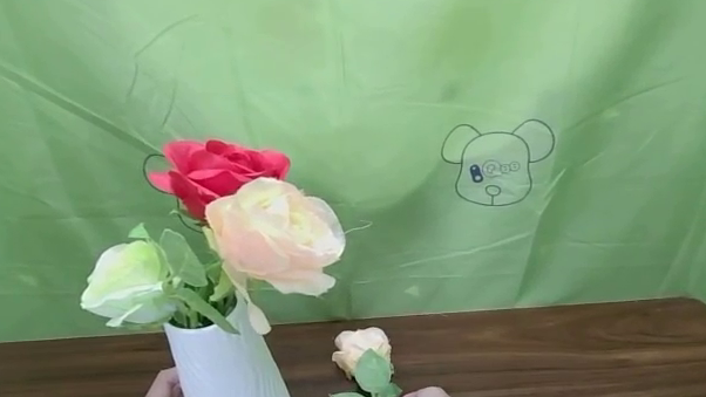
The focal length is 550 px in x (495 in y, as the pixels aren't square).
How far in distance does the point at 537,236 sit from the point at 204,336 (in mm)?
432

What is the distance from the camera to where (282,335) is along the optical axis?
0.73m

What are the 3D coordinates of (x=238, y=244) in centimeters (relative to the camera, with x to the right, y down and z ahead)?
(-6.2, 2.8, 30.1)

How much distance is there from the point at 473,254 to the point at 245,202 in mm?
441

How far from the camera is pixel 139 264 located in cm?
36.9

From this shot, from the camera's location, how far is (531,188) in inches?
24.25

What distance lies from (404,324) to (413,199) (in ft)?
0.67

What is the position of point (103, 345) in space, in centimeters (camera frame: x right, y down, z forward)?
(-31.8, 20.8, 69.8)

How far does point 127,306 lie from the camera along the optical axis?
35.6 centimetres

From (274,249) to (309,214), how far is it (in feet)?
0.12

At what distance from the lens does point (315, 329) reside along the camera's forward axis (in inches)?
28.69

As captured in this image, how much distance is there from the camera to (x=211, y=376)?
0.41 metres

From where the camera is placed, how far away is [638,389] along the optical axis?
0.58 m

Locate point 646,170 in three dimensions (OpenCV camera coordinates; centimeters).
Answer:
(33.8, -3.7, 61.9)

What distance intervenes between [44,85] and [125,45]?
0.09 metres

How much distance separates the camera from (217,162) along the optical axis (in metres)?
0.34

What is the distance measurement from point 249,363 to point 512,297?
417 mm

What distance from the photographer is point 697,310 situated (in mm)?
698
